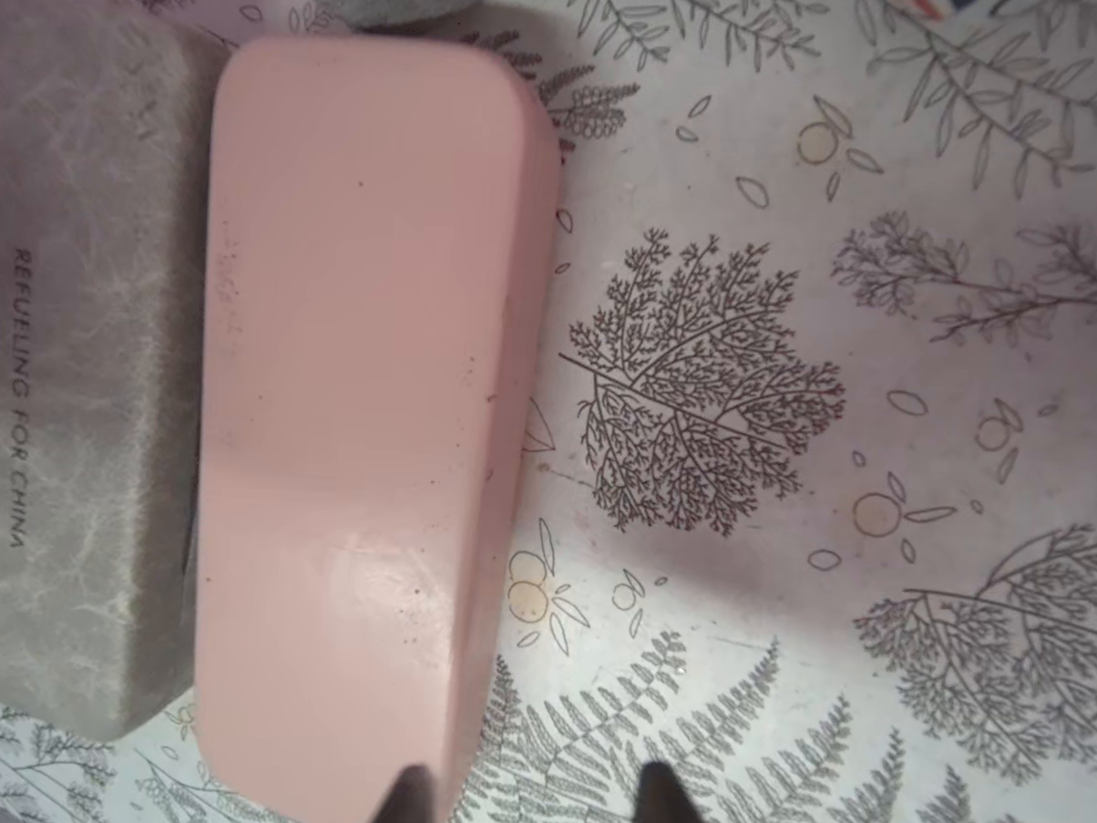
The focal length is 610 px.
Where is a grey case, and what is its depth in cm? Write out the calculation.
Position in the image: (70, 92)
Opposite edges: (40, 716), (81, 2)
Size in the image = sqrt((81 - 40)**2 + (716 - 2)**2) = 715 px
True size ~ 16.4 cm
Distance = focal length * true size / size in the image = 610 * 16.4 / 715 = 14.0 cm
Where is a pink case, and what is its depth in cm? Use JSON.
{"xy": [386, 149], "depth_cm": 12.0}
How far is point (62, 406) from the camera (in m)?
0.15
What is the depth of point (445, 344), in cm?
12.3
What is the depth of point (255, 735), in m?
0.15
